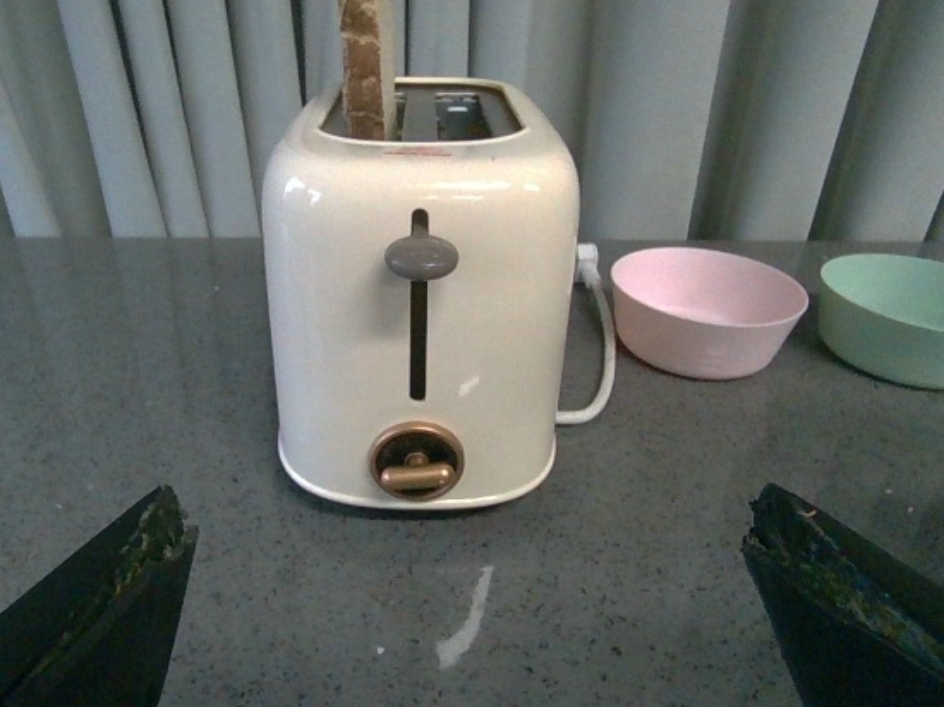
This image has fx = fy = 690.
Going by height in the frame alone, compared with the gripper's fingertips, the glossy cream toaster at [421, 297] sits higher.
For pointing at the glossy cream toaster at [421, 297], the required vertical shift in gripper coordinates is down.
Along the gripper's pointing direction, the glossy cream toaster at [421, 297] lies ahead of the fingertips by 13.9 cm.
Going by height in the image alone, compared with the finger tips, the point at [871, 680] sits lower.
